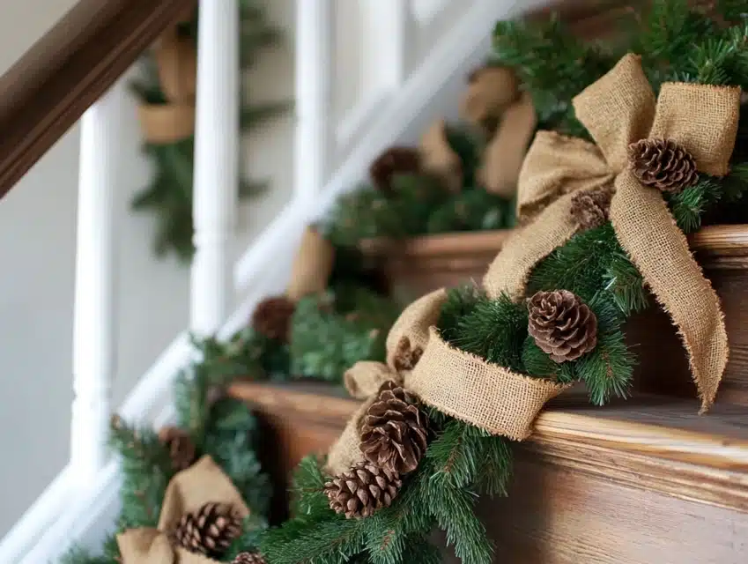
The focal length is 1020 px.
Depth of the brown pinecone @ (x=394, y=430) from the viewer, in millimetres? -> About 705 millimetres
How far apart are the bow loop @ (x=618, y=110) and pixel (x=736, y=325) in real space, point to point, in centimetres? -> About 18.0 centimetres
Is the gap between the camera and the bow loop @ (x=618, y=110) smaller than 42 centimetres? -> No
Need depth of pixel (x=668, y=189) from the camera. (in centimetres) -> About 72.6 centimetres
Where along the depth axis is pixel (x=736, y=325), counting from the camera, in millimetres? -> About 731 millimetres
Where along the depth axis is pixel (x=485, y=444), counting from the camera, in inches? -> About 27.4 inches
